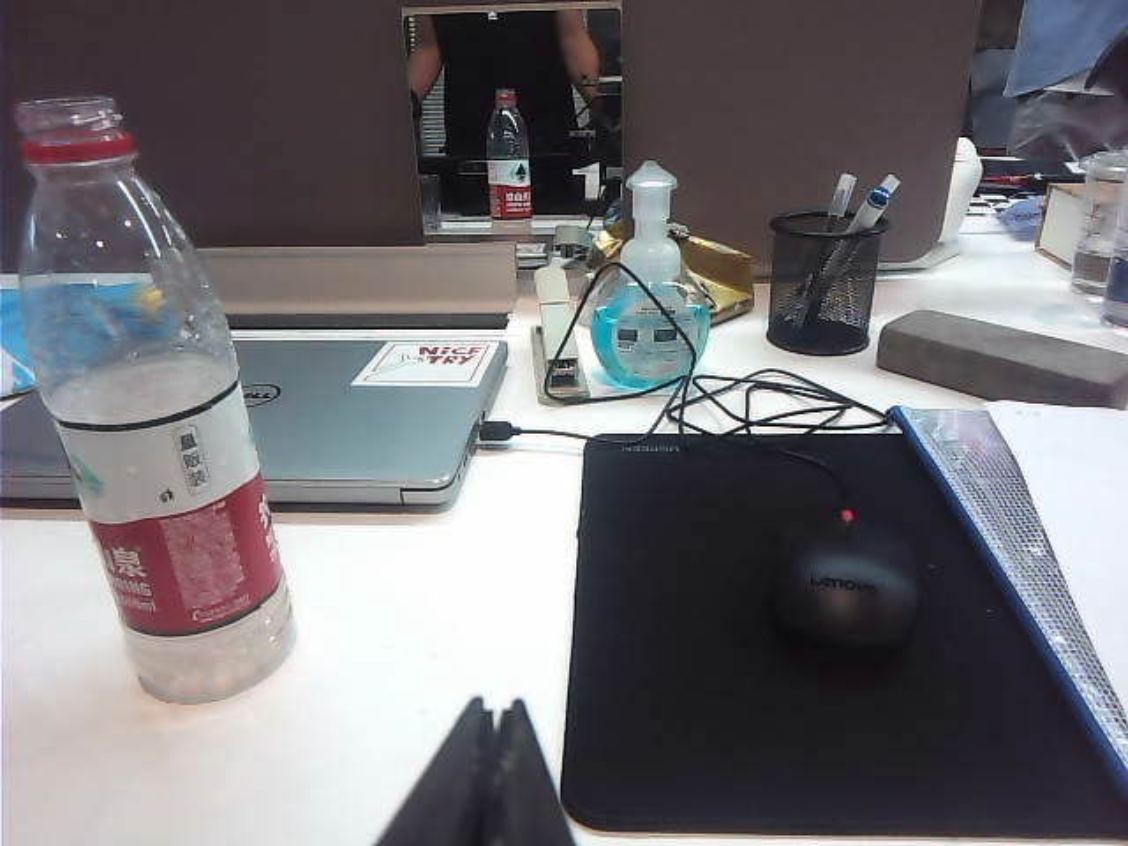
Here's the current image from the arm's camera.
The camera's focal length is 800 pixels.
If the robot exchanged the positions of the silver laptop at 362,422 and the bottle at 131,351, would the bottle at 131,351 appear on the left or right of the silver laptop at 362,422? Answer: right
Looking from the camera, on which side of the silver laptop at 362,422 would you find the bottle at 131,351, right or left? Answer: left
